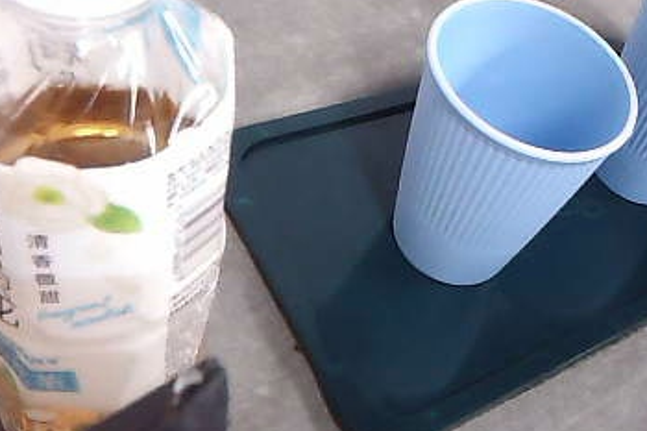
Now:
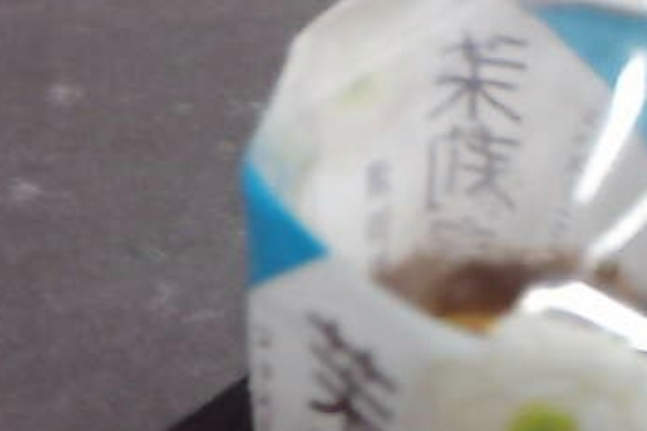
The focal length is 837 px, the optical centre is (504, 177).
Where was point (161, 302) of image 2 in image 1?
out of view
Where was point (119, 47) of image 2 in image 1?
out of view
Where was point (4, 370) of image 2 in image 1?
out of view
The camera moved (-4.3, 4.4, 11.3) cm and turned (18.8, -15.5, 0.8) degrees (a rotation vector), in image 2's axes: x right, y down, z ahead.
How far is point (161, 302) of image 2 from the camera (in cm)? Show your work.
In image 1: out of view, so can't triangulate
Estimated depth: about 28.9 cm
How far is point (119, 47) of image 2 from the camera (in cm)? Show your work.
In image 1: out of view, so can't triangulate
Estimated depth: about 42.9 cm
